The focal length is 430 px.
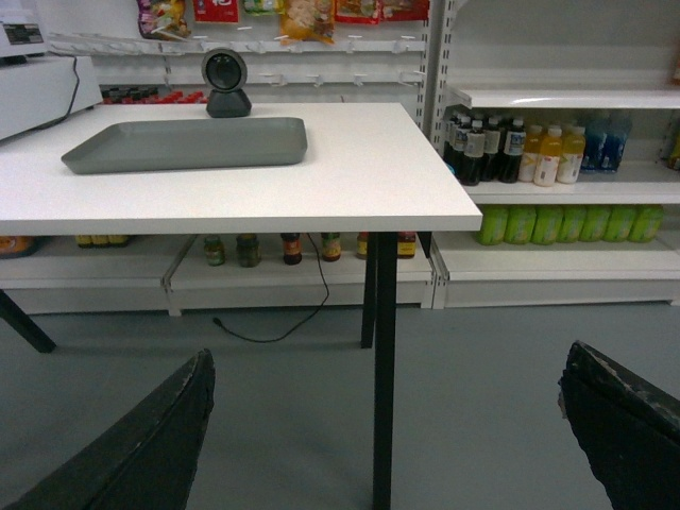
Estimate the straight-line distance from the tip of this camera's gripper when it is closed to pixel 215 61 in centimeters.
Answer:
94.3

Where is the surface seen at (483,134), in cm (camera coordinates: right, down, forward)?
(45.1, -41.9, 137.4)

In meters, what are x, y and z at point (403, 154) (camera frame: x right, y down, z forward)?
(0.097, -0.182, 0.711)

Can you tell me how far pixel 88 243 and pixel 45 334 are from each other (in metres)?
0.361

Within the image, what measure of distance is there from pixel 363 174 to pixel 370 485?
751 millimetres

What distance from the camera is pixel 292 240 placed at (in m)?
1.482

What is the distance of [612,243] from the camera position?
1.637 m

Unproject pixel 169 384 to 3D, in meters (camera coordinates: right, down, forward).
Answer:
(-0.036, 0.025, 0.086)

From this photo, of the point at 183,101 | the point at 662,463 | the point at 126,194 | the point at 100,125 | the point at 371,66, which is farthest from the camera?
the point at 371,66

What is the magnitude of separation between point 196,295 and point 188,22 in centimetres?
91.4

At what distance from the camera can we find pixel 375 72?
151.6 cm

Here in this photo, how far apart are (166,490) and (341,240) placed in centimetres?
159.0

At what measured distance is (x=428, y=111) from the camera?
1604mm

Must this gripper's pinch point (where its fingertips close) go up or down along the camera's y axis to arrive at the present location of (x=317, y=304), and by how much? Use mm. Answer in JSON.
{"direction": "down", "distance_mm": 124}

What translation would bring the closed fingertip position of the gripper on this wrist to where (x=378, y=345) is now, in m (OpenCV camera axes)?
(0.055, 0.133, 0.705)

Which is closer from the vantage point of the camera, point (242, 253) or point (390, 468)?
point (390, 468)

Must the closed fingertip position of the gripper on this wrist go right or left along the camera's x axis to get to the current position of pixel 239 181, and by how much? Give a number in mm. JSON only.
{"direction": "left", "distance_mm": 159}

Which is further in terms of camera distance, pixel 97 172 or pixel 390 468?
pixel 390 468

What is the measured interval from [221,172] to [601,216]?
4.901ft

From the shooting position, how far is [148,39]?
4.667 ft

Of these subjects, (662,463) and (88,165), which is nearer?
(662,463)

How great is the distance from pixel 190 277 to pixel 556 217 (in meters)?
1.340

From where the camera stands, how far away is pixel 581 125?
155.9 centimetres

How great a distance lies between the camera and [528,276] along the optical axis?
1.478 m

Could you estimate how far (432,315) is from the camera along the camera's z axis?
1556 millimetres

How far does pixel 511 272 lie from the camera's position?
1.472 m

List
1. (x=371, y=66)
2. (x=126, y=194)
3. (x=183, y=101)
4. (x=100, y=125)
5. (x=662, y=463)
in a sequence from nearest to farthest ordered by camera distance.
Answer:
(x=662, y=463)
(x=126, y=194)
(x=100, y=125)
(x=183, y=101)
(x=371, y=66)
